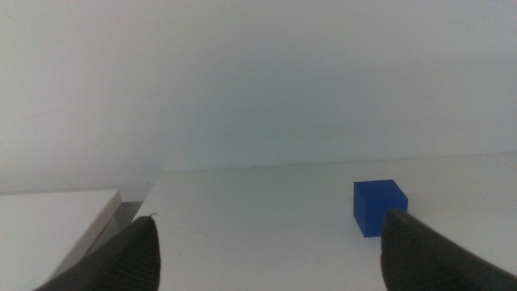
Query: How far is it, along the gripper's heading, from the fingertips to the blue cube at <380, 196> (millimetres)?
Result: I'd say 286 millimetres.
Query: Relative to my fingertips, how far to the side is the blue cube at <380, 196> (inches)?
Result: Should be 5.6 inches to the right.
